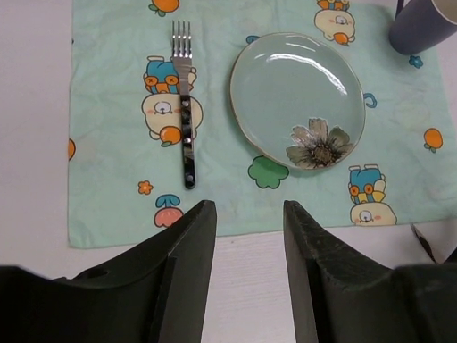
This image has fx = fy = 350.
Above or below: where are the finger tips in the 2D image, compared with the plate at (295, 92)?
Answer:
below
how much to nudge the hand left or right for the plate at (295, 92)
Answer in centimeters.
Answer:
right by 5.5
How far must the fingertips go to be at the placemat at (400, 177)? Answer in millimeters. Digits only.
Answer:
420
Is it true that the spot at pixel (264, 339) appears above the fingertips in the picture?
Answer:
no
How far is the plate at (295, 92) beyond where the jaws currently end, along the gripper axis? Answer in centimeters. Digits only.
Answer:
30.6
